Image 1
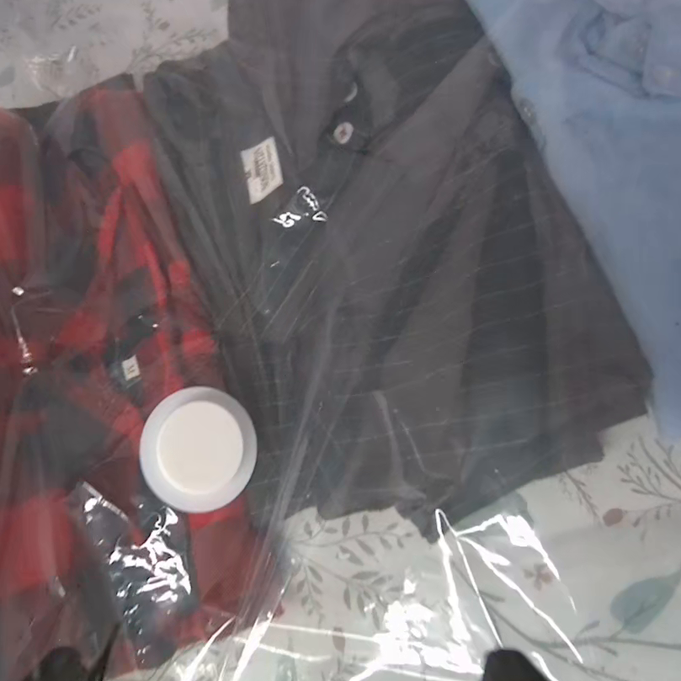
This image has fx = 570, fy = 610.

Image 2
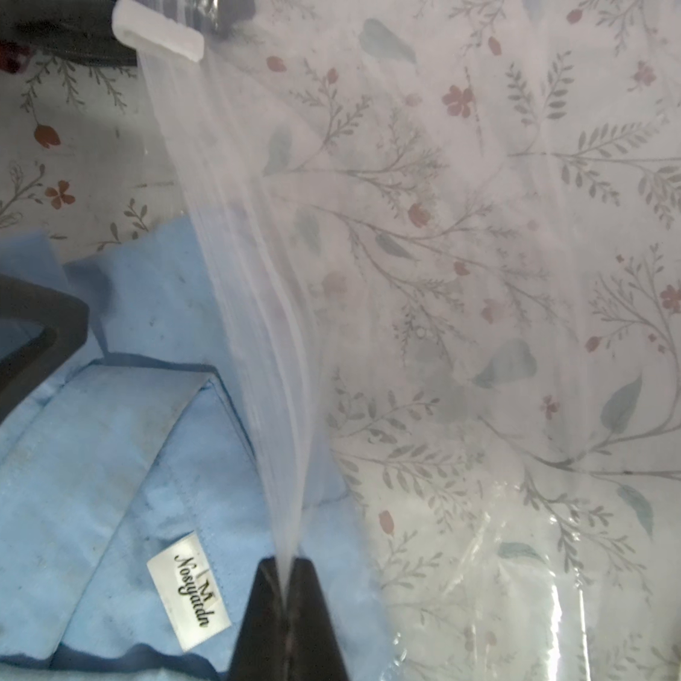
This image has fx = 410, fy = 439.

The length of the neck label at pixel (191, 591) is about 3.6 centimetres.
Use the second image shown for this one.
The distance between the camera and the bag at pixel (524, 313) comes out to 19.9 centimetres.
